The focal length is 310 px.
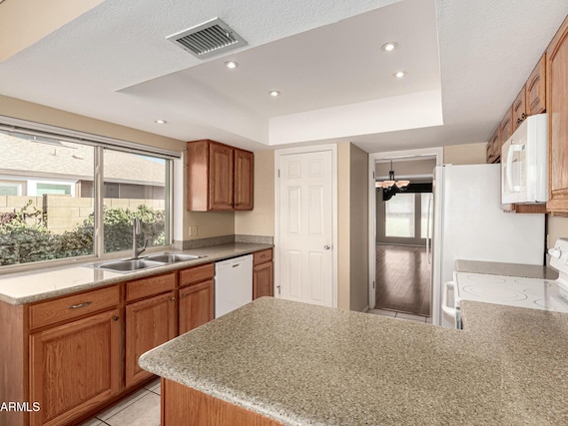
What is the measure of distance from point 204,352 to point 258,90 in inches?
92.3

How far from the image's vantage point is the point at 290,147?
371cm

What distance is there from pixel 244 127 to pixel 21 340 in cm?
240

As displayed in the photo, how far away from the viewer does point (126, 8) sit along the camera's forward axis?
3.80 ft

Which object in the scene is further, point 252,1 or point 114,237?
point 114,237

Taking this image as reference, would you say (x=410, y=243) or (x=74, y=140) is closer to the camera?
(x=74, y=140)

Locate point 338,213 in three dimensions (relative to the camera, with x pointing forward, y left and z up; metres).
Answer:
(3.49, -0.62, -0.01)

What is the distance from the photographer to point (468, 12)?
111 centimetres

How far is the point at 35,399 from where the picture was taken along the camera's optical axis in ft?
5.56

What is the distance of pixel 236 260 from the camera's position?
321 cm

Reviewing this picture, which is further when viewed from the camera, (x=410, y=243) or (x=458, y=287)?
(x=410, y=243)

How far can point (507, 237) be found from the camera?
7.95 ft

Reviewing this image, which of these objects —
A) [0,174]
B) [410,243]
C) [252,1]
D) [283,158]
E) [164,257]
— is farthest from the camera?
[410,243]

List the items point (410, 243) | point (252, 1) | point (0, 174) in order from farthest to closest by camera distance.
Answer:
point (410, 243) → point (0, 174) → point (252, 1)

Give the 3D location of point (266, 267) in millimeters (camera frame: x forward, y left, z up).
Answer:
(3744, 215, -664)

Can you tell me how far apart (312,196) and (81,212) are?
2.29 meters

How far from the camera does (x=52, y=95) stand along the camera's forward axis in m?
2.04

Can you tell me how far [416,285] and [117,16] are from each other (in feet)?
17.5

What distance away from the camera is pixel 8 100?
2067mm

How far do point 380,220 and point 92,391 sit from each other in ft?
34.1

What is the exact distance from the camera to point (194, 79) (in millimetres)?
2539

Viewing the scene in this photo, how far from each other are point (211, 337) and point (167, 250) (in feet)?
8.10

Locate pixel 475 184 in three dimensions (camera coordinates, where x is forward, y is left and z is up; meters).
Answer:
(2.53, -1.58, 0.24)
